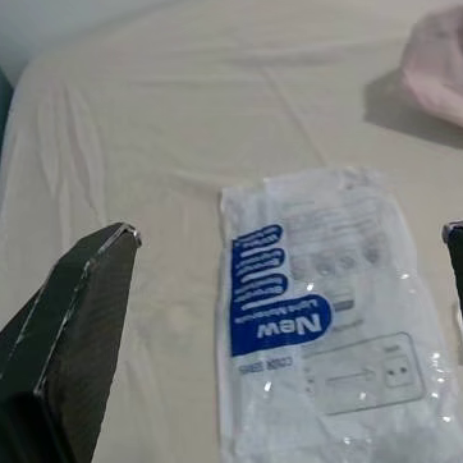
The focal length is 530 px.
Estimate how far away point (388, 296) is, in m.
0.426
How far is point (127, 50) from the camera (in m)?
0.796
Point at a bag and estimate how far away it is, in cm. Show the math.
Pixel: (329, 329)
Opposite edges: (218, 331), (443, 331)
Size in pixels = 443 - 218 = 225 px
Physical size ≈ 18.4 cm
Depth = focal length · physical size / size in pixels = 530 · 18.4 / 225 = 43.3 cm
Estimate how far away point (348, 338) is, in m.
0.414
